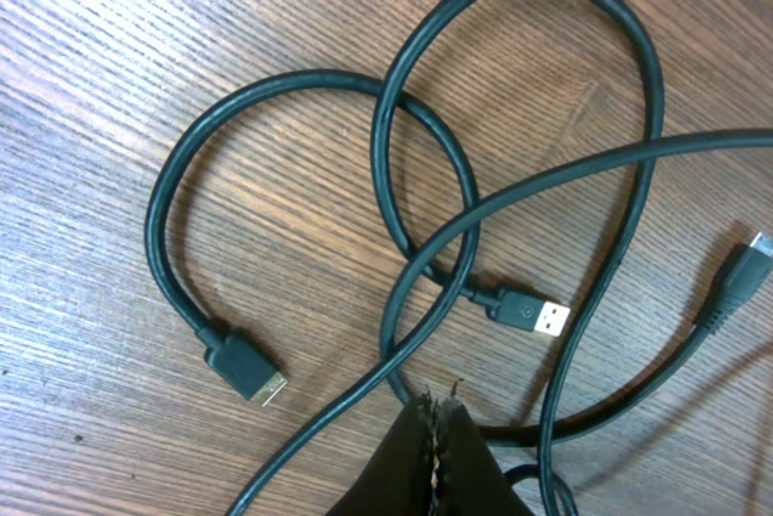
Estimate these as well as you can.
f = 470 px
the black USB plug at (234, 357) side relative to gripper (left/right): left
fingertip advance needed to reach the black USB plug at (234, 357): 5 cm
